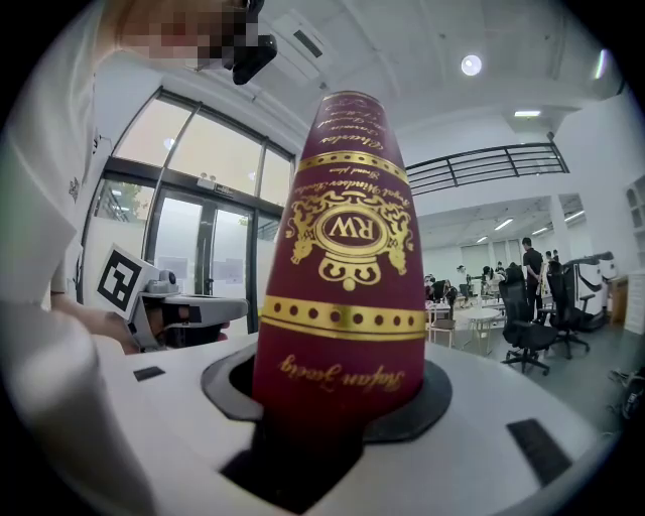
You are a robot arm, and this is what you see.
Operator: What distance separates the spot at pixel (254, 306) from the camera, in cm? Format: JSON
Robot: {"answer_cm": 251.9}
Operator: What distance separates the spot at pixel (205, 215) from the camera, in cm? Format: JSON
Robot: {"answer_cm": 200.2}
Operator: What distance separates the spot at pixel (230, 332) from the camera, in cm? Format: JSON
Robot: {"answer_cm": 215.3}
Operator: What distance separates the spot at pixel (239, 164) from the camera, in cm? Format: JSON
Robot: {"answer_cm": 256.2}
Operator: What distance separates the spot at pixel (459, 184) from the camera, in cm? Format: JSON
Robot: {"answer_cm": 241.6}
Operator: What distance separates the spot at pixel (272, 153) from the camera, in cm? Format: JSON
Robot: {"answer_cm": 325.5}
